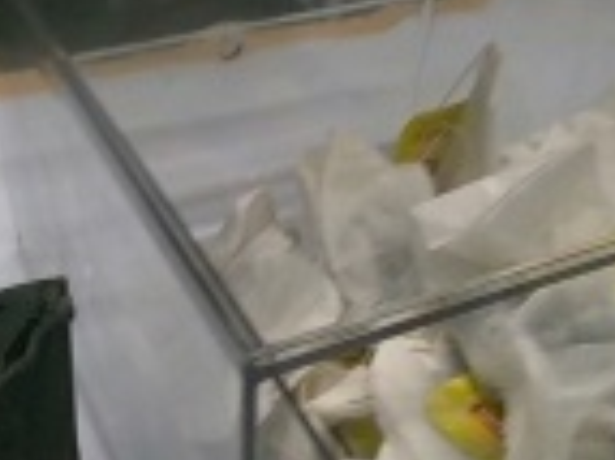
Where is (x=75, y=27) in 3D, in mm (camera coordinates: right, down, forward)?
(-68, -59, 276)

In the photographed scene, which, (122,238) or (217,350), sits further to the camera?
(122,238)

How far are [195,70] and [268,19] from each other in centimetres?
2.9

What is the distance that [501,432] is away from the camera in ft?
0.533

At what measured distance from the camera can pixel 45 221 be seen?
245mm

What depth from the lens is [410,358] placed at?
0.572 ft

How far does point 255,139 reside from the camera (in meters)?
0.338

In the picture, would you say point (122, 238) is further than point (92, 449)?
No

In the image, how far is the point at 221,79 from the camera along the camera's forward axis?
1.031ft

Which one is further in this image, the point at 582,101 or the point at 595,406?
the point at 582,101

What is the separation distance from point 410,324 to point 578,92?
0.165 m

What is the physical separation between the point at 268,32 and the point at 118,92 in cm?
5.4

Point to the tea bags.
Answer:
(513,208)

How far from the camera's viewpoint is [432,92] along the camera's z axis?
0.339 m

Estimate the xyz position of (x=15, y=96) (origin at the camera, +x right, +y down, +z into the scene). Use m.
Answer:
(-0.074, -0.034, 0.236)

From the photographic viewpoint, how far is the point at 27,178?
253 mm

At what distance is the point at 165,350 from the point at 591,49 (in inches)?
6.43

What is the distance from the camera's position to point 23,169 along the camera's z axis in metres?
0.262
